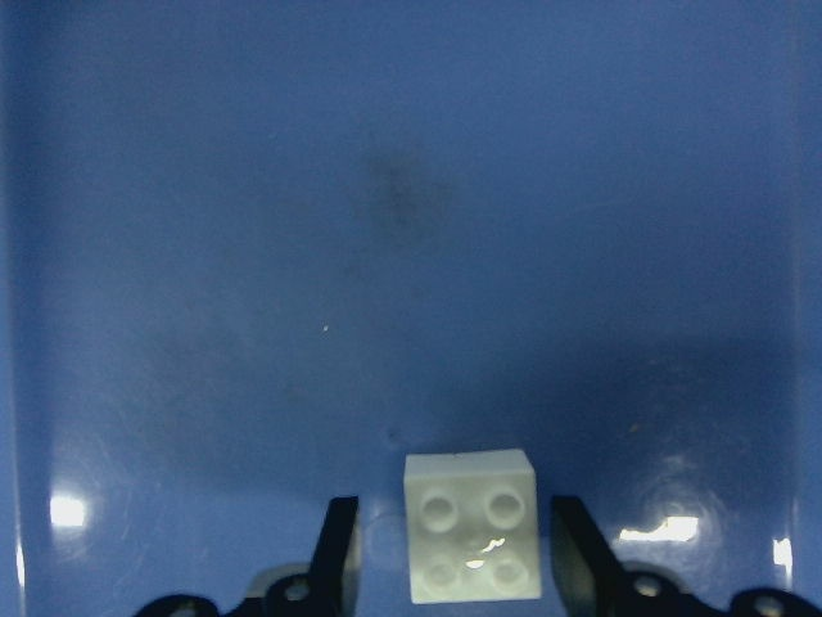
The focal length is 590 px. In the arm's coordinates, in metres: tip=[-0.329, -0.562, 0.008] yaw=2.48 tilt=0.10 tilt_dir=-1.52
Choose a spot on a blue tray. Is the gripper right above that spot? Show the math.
Blue tray: pixel (324, 243)
Spot straight below the gripper: (460, 524)
Offset right in the picture ≈ -0.039 m
Offset up in the picture ≈ 0.078 m
Picture right, in the arm's axes = (cos(yaw), sin(yaw)) = (cos(2.48), sin(2.48)) = (-0.789, 0.614)
Picture up, in the arm's axes = (-sin(yaw), cos(yaw)) = (-0.614, -0.789)
Move = offset right × picture right + offset up × picture up = -0.039 × (-0.789, 0.614) + 0.078 × (-0.614, -0.789) = (-0.017, -0.085) m
New position = tip + move = (-0.329, -0.562) + (-0.017, -0.085) = (-0.346, -0.647) m
Distance to move = √((-0.017)² + (-0.085)²) = 0.087 m
Lined up (within 0.02 m)? 0.087 ≥ 0.02, so no
